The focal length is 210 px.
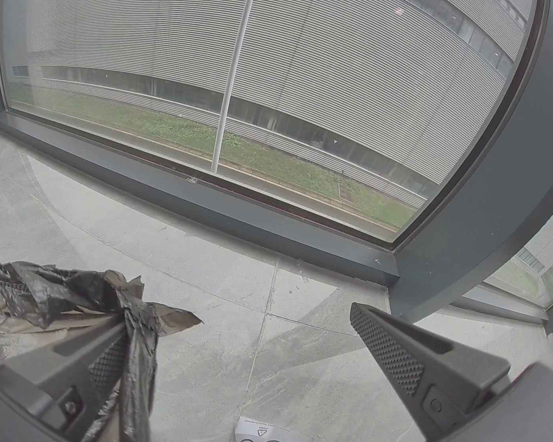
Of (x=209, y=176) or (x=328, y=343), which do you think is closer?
(x=328, y=343)

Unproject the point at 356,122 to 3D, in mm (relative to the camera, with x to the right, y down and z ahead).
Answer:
(134, -156, 304)

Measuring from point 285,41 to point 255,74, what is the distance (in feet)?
0.226

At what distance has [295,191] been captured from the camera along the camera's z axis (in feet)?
1.339

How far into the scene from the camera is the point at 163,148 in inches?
14.70

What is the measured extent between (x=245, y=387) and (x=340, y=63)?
46.8 cm

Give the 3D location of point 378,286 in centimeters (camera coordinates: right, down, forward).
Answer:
(21.5, 13.9, 40.8)

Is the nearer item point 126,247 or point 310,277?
point 126,247

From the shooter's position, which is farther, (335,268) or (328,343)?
(335,268)

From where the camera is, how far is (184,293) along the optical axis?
0.931 ft

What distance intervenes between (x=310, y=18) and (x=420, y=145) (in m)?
0.269

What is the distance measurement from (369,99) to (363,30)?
10.4 centimetres

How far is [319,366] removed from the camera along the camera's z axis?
0.276 meters

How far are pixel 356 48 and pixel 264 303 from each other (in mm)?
409

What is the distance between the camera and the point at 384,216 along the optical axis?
0.415 metres

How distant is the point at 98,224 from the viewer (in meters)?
0.289

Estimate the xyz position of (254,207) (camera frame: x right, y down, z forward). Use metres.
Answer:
(-0.041, -0.025, 0.384)

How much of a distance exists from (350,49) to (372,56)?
3.4 centimetres

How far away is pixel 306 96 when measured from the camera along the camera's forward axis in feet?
0.943

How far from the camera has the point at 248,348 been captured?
0.874ft

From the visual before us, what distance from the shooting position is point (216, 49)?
0.806 feet
